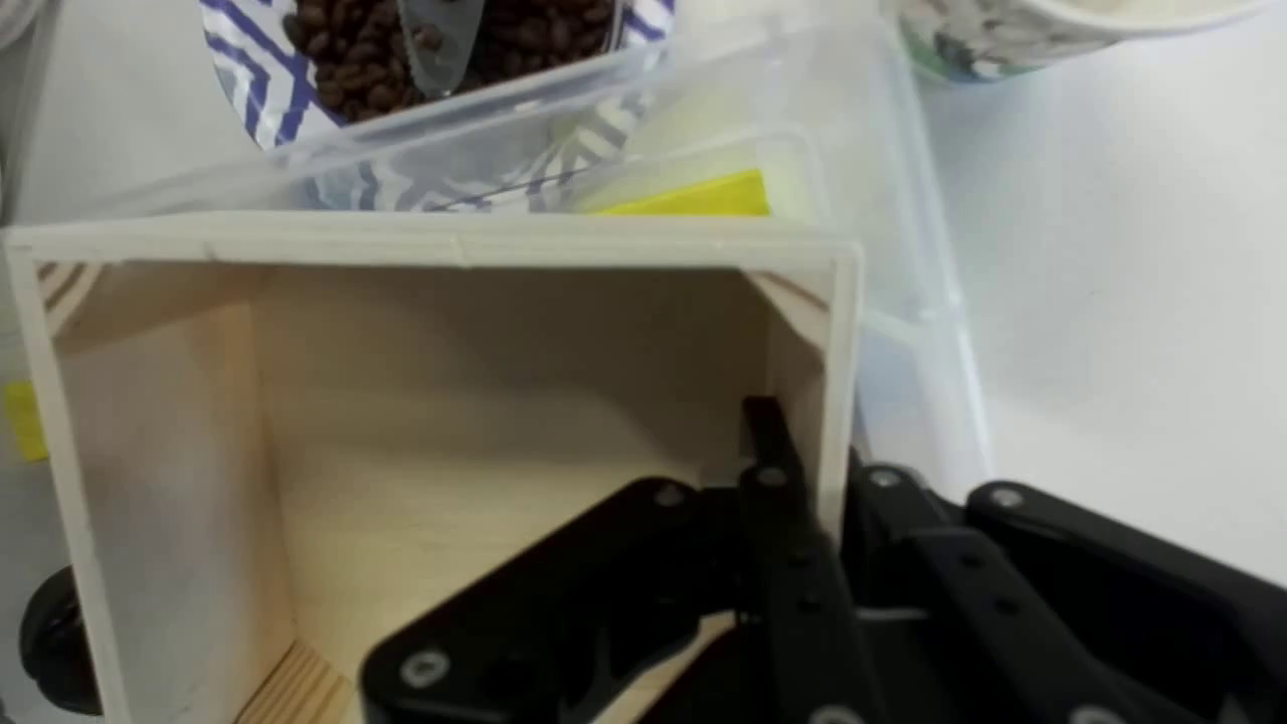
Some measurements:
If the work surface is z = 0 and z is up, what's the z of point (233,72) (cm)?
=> It's 4 centimetres up.
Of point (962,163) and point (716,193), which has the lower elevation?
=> It's point (962,163).
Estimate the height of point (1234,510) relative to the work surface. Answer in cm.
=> It's 0 centimetres up.
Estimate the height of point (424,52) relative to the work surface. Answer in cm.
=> It's 4 centimetres up.
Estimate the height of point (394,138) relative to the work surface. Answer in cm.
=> It's 2 centimetres up.
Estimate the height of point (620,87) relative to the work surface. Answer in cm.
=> It's 4 centimetres up.
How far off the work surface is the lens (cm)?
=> It's 27 centimetres up.
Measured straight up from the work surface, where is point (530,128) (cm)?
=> Its height is 2 centimetres.
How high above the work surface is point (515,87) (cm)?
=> Its height is 2 centimetres.
